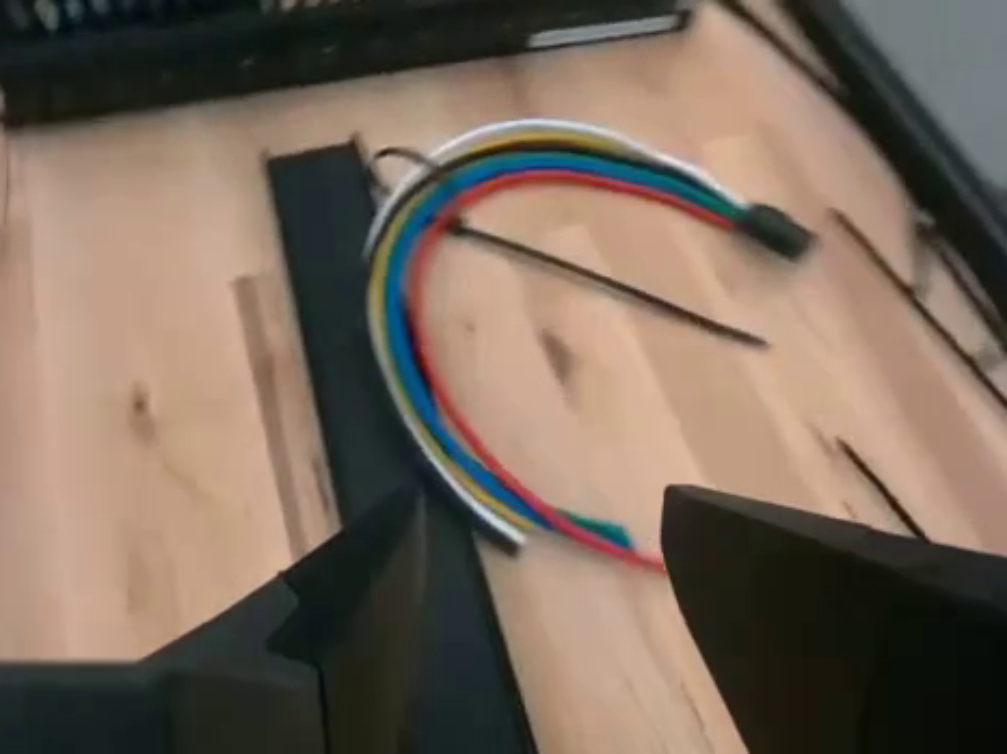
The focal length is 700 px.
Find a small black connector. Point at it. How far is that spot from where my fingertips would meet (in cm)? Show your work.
Where the fingertips would meet: at (544, 512), depth ≈ 10.9 cm
Small black connector: at (768, 225), depth ≈ 34.7 cm
Forward = object depth - fingertip depth = 34.7 - 10.9 = 23.8 cm
Right of the fingertips ≈ 13.5 cm
Down from the fingertips ≈ -10.2 cm
Straight-line distance = √(forward² + right² + down²) = √(23.8² + 13.5² + (-10.2)²) = 29.2 cm
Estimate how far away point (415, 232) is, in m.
0.35
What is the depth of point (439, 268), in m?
0.34
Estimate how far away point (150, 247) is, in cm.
34.5
